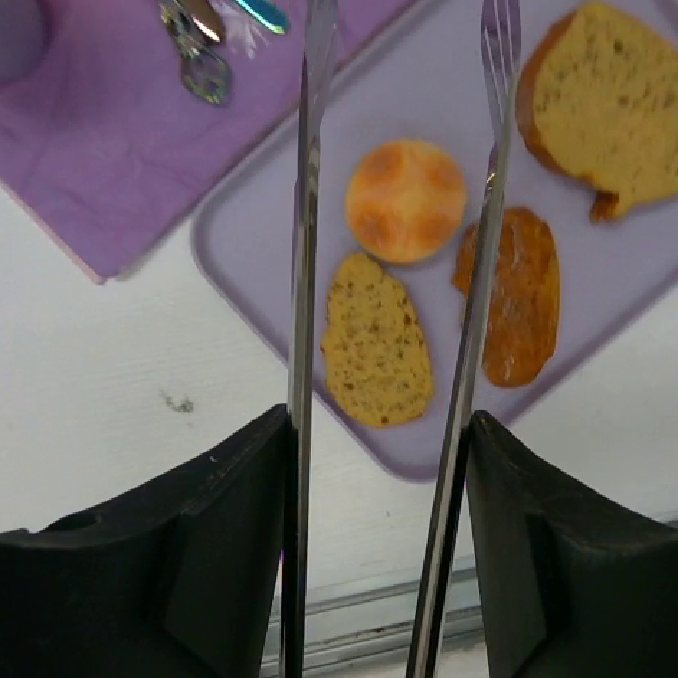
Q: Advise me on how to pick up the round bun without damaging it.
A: Grip it gently from opposite sides and squeeze only as much as needed, since it may be soft.
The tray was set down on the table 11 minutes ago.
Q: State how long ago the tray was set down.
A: It was set down 11 minutes ago.
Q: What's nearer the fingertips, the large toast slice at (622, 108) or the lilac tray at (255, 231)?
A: The lilac tray
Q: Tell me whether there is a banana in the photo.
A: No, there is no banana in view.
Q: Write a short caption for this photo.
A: A gripper with forks for fingers reaches over a pale purple tray of bread-like items.
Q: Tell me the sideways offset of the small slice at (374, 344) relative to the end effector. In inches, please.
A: 0.4 in left
